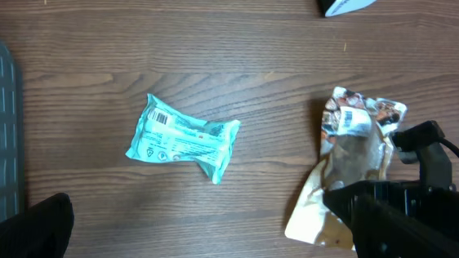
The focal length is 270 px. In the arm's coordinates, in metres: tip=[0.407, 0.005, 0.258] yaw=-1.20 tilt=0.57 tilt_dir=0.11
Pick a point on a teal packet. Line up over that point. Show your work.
Teal packet: at (176, 137)
Spot straight below the gripper: (177, 160)
Offset right in the image ≈ -0.002 m
Offset up in the image ≈ 0.028 m
Image right, in the arm's axes = (cos(yaw), sin(yaw)) = (cos(-1.20), sin(-1.20)) = (0.362, -0.932)
Image up, in the arm's axes = (-sin(yaw), cos(yaw)) = (0.932, 0.362)
Move = offset right × image right + offset up × image up = -0.002 × (0.362, -0.932) + 0.028 × (0.932, 0.362) = (0.025, 0.012) m
Target = tip + move = (0.407, 0.005) + (0.025, 0.012) = (0.432, 0.017) m
Distance to move = √(0.025² + 0.012²) = 0.028 m
Already lined up (within 0.02 m)? 0.028 ≥ 0.02, so no
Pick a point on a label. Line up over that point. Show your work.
Label: at (355, 123)
Spot straight below the gripper: (177, 160)
Offset right in the image ≈ 0.239 m
Offset up in the image ≈ 0.049 m
Image right, in the arm's axes = (cos(yaw), sin(yaw)) = (cos(-1.20), sin(-1.20)) = (0.362, -0.932)
Image up, in the arm's axes = (-sin(yaw), cos(yaw)) = (0.932, 0.362)
Move = offset right × image right + offset up × image up = 0.239 × (0.362, -0.932) + 0.049 × (0.932, 0.362) = (0.132, -0.205) m
Target = tip + move = (0.407, 0.005) + (0.132, -0.205) = (0.539, -0.200) m
Distance to move = √(0.132² + (-0.205)²) = 0.244 m
Already lined up (within 0.02 m)? 0.244 ≥ 0.02, so no
